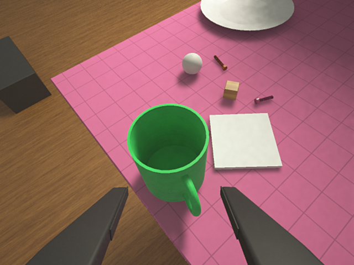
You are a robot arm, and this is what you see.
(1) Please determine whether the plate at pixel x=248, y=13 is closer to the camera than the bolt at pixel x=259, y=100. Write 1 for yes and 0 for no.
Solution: 0
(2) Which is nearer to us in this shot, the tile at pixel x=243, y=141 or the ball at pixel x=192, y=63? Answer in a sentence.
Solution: Looking at the tile at pixel x=243, y=141 and the ball at pixel x=192, y=63, what sits nearer the lens is the tile.
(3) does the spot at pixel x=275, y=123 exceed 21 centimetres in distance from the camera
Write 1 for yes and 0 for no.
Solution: 1
